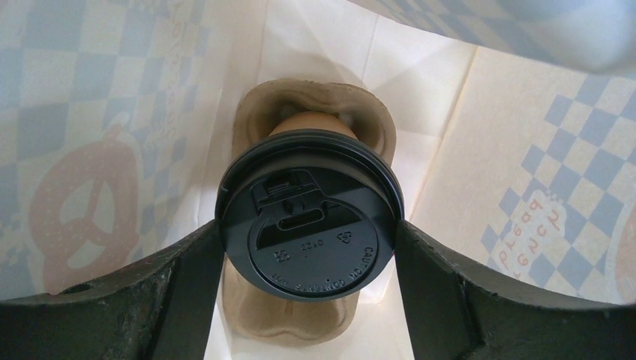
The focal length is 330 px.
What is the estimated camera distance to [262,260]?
0.142 m

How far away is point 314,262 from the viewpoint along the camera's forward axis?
142mm

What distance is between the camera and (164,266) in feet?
0.292

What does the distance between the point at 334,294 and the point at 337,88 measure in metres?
0.126

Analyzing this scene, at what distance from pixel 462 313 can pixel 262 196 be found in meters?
0.082

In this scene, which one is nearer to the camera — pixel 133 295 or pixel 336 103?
pixel 133 295

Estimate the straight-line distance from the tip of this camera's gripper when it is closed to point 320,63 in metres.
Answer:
0.142

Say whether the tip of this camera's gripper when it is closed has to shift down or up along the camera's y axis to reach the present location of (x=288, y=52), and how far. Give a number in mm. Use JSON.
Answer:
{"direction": "up", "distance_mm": 113}

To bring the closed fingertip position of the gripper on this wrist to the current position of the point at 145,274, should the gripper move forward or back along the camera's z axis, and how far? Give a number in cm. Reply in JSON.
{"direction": "back", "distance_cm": 6.7}

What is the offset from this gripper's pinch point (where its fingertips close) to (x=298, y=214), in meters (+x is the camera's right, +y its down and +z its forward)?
(-0.004, -0.007, -0.014)

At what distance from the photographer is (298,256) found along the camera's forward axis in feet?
0.463

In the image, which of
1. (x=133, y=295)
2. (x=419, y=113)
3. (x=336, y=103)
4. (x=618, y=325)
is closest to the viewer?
(x=618, y=325)

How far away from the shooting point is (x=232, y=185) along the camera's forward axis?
0.448 ft

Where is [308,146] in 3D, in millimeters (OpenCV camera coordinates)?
(-4, -15, 137)

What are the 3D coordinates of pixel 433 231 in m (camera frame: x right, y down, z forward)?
(0.089, 0.038, 0.251)

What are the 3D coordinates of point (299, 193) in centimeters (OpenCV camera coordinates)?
(-0.7, 0.5, 13.0)

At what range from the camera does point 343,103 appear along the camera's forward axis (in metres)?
0.210

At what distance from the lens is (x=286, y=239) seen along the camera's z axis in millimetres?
138

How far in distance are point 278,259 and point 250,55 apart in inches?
5.69

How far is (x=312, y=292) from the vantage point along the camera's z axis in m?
0.149

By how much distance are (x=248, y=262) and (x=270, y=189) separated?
36 mm

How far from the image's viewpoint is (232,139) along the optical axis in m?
0.228

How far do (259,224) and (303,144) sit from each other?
38mm

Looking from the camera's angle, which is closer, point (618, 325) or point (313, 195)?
point (618, 325)

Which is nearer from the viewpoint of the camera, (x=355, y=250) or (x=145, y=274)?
(x=145, y=274)

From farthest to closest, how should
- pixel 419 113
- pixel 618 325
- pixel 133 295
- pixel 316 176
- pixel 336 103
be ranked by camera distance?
pixel 419 113 > pixel 336 103 > pixel 316 176 > pixel 133 295 > pixel 618 325

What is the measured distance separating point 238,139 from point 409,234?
144mm
